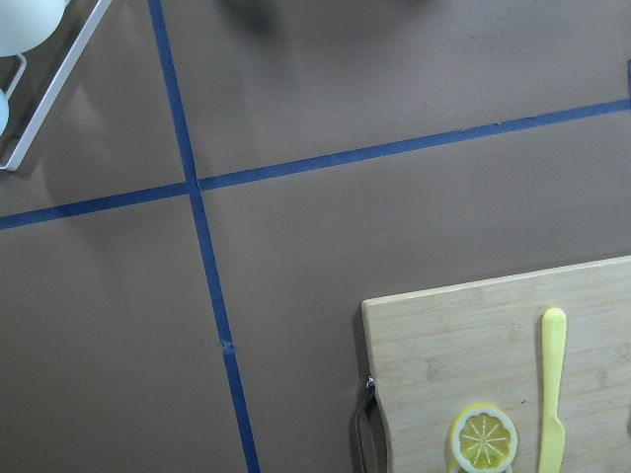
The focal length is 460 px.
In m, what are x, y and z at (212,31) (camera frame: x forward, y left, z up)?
(0.375, 0.084, 0.168)

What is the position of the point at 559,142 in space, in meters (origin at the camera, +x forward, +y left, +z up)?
(0.407, -0.217, 0.083)

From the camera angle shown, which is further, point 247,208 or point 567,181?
point 567,181

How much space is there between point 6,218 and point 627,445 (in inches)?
22.01

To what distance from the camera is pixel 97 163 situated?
0.37 m

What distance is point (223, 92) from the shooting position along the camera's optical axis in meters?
0.38

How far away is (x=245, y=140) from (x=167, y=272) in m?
0.12

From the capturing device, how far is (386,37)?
39.0cm

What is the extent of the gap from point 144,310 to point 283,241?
0.13 m

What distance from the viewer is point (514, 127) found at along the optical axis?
1.323 feet

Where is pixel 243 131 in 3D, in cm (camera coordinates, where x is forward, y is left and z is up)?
(37.9, 5.9, 8.6)

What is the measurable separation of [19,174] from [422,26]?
1.153ft

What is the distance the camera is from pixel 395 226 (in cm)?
39.3

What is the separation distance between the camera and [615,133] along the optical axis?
0.41m

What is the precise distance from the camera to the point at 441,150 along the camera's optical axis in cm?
39.7

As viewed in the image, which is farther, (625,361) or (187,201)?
(625,361)

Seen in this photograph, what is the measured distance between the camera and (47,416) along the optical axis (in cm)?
36.6

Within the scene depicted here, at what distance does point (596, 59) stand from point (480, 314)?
0.828ft

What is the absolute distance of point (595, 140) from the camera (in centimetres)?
41.1

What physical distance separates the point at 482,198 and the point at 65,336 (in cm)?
36.5
